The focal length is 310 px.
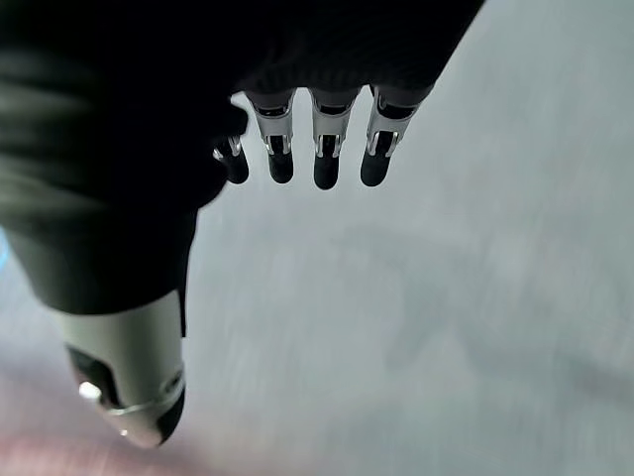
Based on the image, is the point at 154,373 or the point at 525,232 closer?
the point at 154,373

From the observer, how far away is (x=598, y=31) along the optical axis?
0.964 ft

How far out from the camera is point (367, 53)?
2.69 inches

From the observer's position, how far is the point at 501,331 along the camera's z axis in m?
0.315

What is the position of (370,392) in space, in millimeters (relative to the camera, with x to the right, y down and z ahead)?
(64, 129, 290)

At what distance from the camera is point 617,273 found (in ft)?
1.120

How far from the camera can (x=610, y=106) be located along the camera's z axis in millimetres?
310

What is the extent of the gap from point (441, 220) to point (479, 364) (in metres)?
0.151

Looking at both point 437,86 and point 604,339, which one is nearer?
point 437,86

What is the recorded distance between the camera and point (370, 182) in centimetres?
17.4

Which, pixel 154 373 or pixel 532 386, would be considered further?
pixel 532 386

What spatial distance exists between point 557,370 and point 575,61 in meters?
0.308

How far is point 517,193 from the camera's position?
299 mm

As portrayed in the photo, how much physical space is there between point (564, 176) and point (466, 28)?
32.7cm

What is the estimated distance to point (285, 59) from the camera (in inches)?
2.62

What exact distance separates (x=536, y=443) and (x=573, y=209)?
0.831 feet

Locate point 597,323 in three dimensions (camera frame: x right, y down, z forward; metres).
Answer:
(0.323, 0.080, 0.344)

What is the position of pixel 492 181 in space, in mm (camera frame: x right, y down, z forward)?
(176, -64, 292)

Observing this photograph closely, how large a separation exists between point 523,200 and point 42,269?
0.359m

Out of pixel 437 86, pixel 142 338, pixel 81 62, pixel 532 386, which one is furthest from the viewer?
pixel 532 386

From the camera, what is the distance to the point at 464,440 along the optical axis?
1.047 feet

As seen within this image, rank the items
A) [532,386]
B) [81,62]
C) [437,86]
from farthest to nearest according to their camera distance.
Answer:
[532,386] → [437,86] → [81,62]

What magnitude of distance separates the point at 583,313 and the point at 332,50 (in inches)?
16.35
